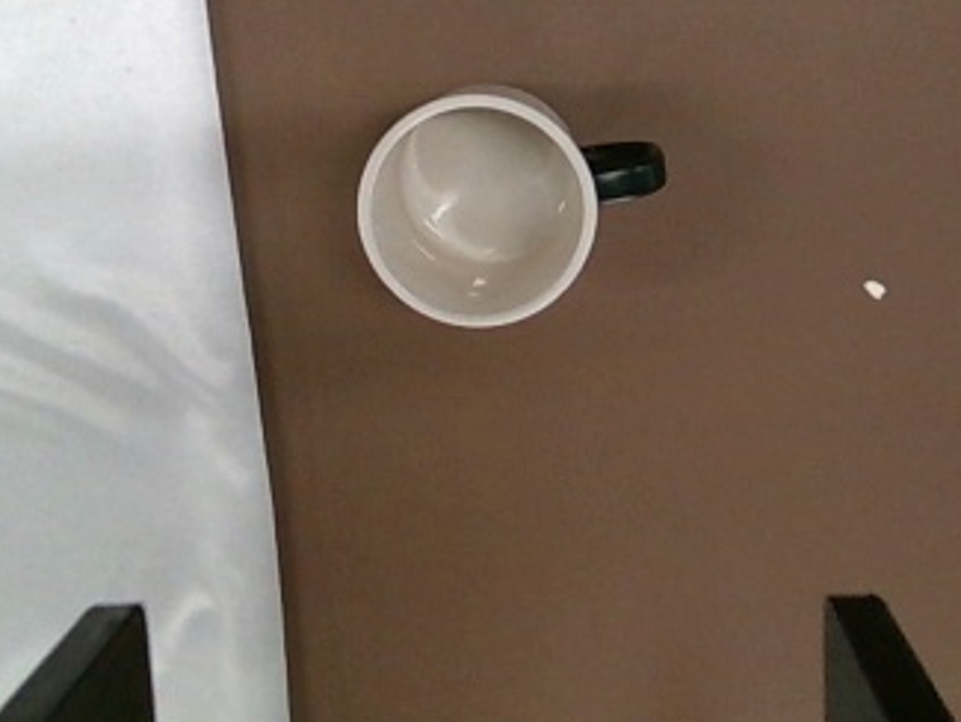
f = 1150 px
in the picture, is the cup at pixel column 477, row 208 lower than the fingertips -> No.
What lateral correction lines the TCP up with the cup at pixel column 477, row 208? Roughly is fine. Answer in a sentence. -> Seen from the wrist camera, the cup at pixel column 477, row 208 is offset from the fingertips by 3cm left.
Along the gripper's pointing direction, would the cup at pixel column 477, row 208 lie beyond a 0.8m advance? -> no
